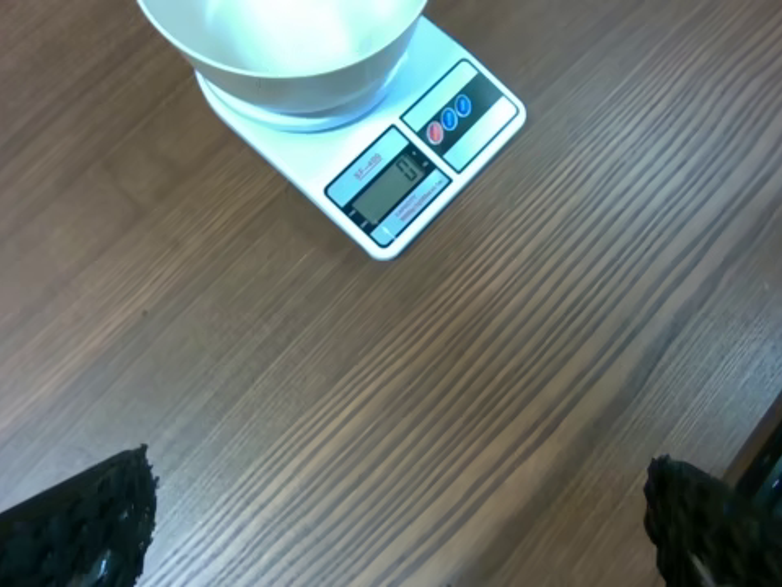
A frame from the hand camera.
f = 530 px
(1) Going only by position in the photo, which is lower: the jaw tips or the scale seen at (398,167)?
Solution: the jaw tips
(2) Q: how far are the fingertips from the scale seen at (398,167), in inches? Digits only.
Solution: 11.0
